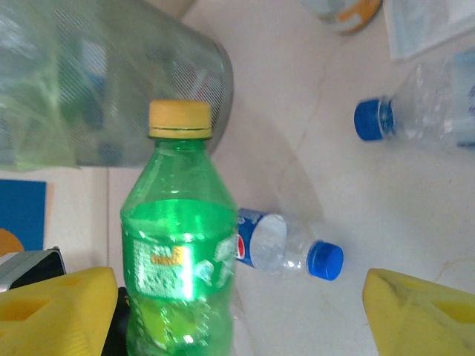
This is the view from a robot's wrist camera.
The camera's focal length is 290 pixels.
How wide should I open the fingers to get around the blue cap at (325, 257)? No need to be exact. Say it as you would aloud.
=> three centimetres
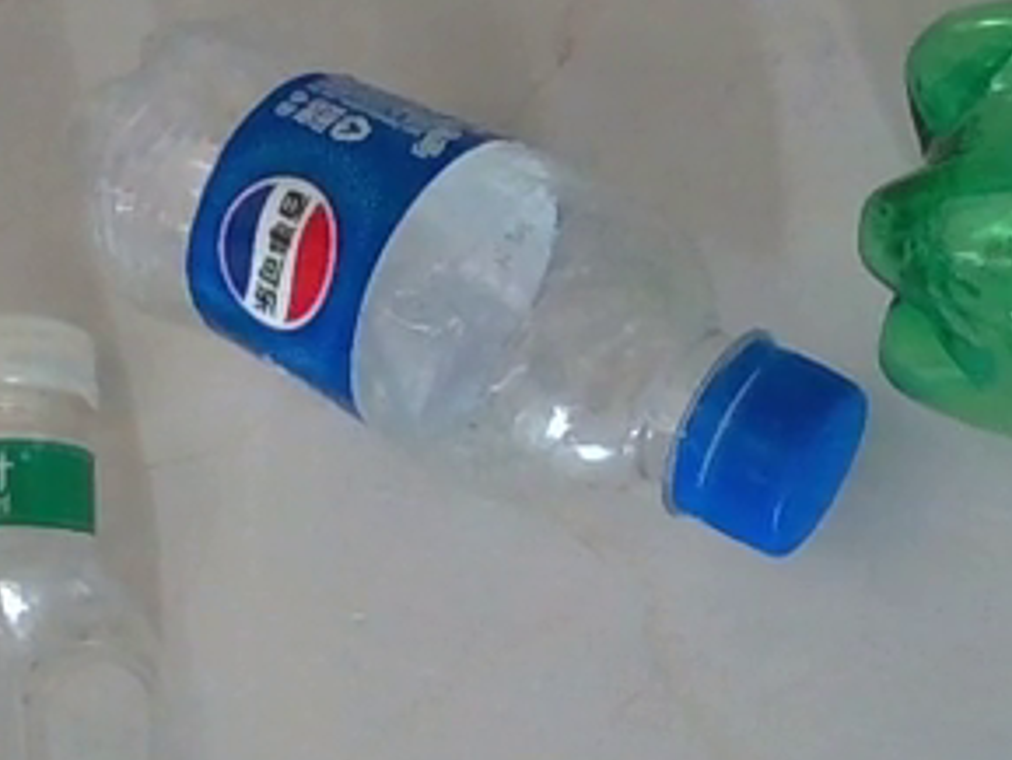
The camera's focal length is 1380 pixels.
How wide should I open the fingers to get around the blue-capped Pepsi bottle at (516, 320)? No need to be exact. Say it as you would aloud.
=> five centimetres
